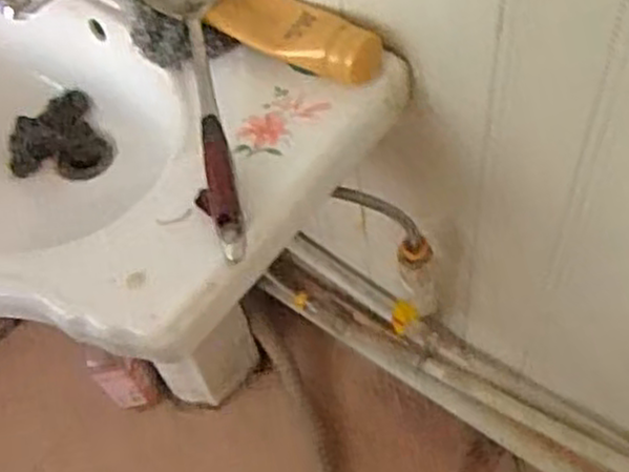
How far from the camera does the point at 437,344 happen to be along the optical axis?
3.390 ft

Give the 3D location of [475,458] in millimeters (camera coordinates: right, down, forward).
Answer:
(247, 342, 1204)

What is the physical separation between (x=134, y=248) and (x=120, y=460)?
783 mm

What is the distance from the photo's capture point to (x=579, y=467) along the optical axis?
99.8 centimetres

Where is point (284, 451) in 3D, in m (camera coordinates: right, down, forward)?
(-0.048, 0.344, 1.264)

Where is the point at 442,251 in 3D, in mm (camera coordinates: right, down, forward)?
(144, 18, 873)

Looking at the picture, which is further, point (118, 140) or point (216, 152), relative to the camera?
point (118, 140)

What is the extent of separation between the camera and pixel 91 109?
0.87 m

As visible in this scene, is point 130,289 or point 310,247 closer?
point 130,289

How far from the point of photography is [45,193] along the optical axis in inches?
32.47

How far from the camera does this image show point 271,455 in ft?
4.15

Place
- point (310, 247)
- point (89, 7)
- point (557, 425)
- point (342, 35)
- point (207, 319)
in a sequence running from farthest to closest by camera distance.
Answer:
point (310, 247)
point (557, 425)
point (89, 7)
point (342, 35)
point (207, 319)

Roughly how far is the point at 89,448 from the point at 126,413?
78 mm

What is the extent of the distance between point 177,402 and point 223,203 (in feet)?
2.54

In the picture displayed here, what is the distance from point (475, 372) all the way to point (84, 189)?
1.753 feet

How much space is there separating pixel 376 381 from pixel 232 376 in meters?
0.24

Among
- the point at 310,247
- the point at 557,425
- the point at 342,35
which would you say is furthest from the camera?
the point at 310,247

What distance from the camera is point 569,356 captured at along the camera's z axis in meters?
0.94

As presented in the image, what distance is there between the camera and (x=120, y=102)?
0.88 meters

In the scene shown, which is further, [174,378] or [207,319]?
[174,378]

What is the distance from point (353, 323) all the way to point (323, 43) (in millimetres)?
523

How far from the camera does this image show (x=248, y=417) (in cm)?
128.3

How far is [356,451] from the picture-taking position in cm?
124.6
